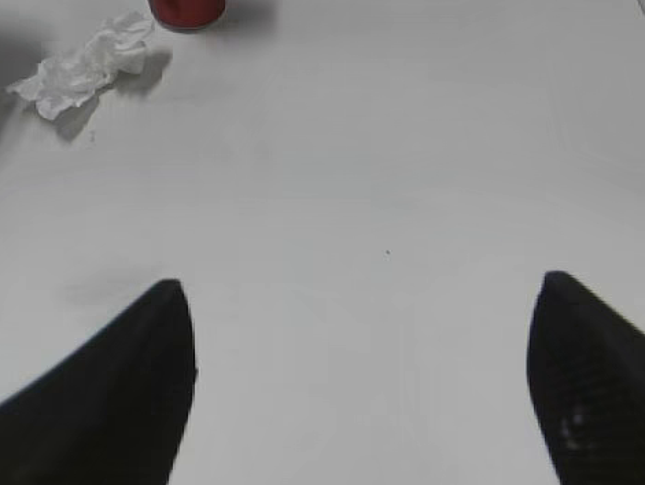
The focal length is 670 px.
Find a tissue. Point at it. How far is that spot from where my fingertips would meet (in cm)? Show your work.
Where the fingertips would meet: at (367, 333), depth ≈ 12.1 cm
Tissue: at (70, 79), depth ≈ 42.6 cm
Forward = object depth − fingertip depth = 42.6 − 12.1 = 30.5 cm
Right of the fingertips ≈ -18.9 cm
Down from the fingertips ≈ -9.6 cm
Distance = √(forward² + right² + down²) = √(30.5² + (-18.9)² + (-9.6)²) = 37.1 cm
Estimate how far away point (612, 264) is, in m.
0.385
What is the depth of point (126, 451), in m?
0.090
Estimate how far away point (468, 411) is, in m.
0.329
